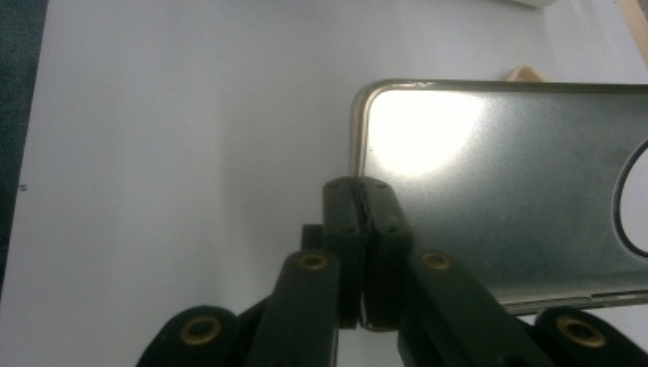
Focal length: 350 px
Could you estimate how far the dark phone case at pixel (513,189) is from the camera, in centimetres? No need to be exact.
The dark phone case at pixel (513,189) sits about 11 cm away.
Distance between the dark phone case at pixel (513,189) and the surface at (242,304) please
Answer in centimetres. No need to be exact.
12 cm or so.
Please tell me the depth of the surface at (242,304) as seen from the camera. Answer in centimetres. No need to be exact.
That's 16 cm.
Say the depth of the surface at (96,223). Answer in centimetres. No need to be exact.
15 cm.
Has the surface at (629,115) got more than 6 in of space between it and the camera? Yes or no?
no
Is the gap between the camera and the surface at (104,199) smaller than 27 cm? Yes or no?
yes
